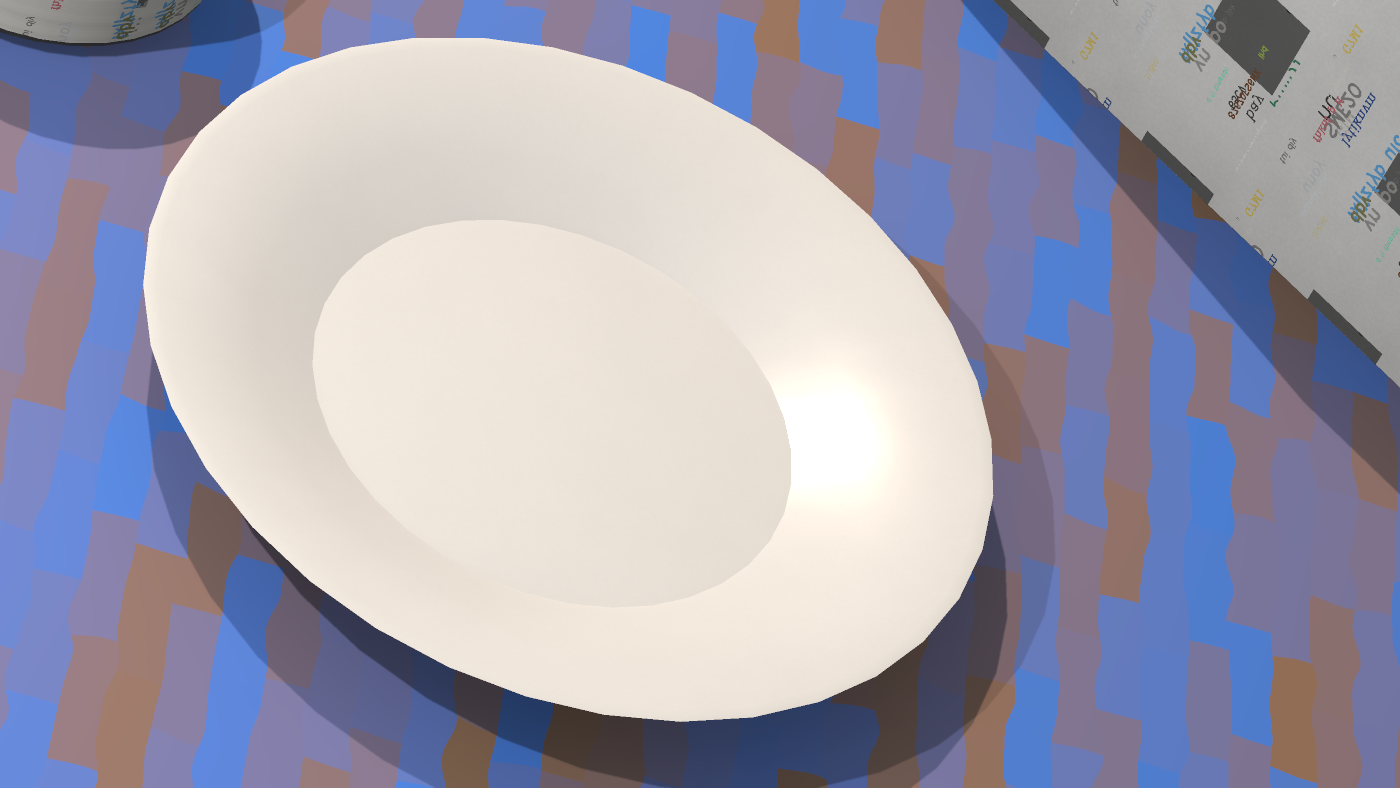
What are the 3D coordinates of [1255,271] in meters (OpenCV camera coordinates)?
(0.132, -0.029, 1.380)

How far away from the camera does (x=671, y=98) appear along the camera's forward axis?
4.337 ft

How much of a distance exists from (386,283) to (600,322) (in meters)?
0.049

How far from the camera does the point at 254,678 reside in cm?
119.2

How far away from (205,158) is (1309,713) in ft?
0.893

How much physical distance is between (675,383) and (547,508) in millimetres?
54

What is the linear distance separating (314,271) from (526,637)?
107 mm

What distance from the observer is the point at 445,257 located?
1285 millimetres

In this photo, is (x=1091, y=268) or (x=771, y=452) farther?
(x=1091, y=268)

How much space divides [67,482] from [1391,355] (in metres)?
0.335

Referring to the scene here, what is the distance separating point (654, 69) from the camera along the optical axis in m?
1.355

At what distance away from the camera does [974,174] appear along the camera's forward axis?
1.369 meters

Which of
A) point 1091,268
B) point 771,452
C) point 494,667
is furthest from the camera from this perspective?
point 1091,268

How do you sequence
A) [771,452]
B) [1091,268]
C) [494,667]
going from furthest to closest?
1. [1091,268]
2. [771,452]
3. [494,667]

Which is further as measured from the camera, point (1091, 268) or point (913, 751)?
point (1091, 268)

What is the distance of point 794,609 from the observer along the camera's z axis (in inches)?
48.86

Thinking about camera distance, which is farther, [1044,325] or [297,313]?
[1044,325]

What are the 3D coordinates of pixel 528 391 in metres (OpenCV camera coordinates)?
(-0.037, -0.001, 1.266)

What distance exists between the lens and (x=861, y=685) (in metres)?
1.248

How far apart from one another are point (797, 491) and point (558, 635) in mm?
84

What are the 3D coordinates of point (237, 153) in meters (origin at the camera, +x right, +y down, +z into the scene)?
(-0.100, -0.052, 1.265)

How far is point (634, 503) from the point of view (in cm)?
125.5

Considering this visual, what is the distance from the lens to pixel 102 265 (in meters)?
1.253
